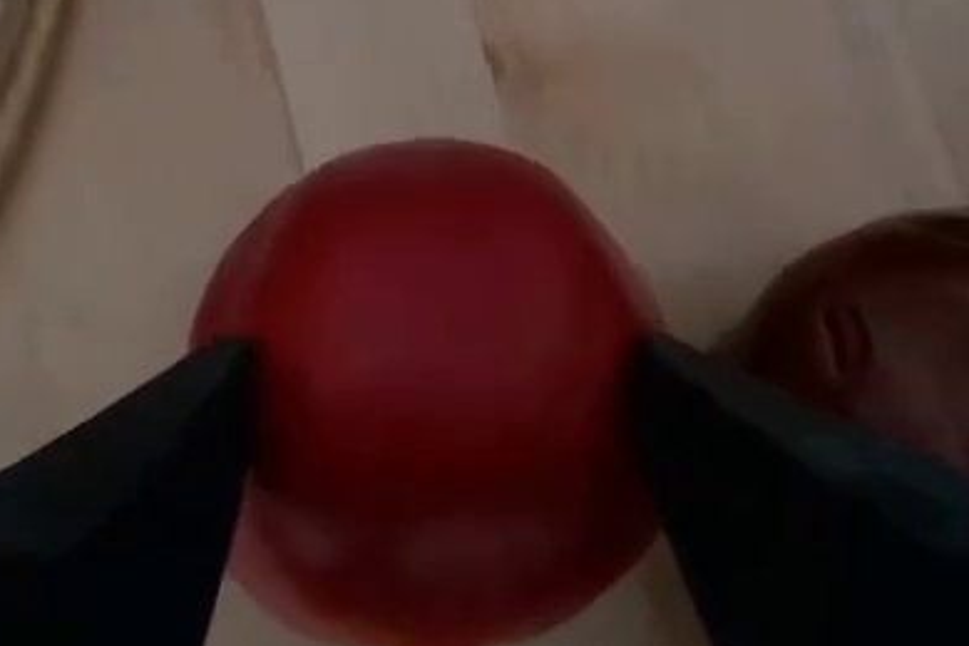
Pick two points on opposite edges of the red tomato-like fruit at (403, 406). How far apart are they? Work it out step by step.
Actual size ≈ 4.5 cm
Edges: (263, 430), (625, 368)
Apparent size = √((625 − 263)² + (430 − 368)²) = 367 px
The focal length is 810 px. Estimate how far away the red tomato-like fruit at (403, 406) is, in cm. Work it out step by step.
Distance = focal length × actual size / apparent size = 810 × 4.5 / 367 = 9.9 cm
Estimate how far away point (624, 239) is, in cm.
17.7
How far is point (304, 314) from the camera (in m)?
0.10
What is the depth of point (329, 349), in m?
0.10
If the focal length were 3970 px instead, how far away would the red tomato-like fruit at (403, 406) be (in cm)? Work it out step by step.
Distance = focal length × actual size / apparent size = 3970 × 4.5 / 367 = 48.7 cm
